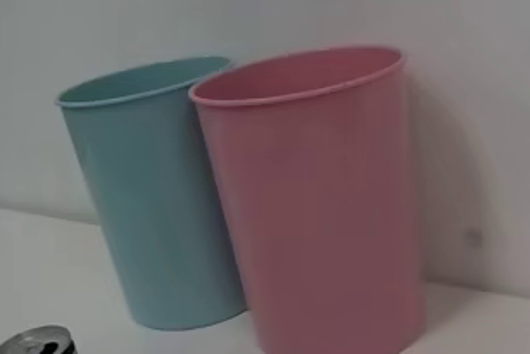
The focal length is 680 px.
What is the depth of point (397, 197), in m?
0.50
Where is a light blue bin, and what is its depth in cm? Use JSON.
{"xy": [142, 154], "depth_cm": 55.6}
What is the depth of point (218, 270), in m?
0.61
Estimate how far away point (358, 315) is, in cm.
50.9
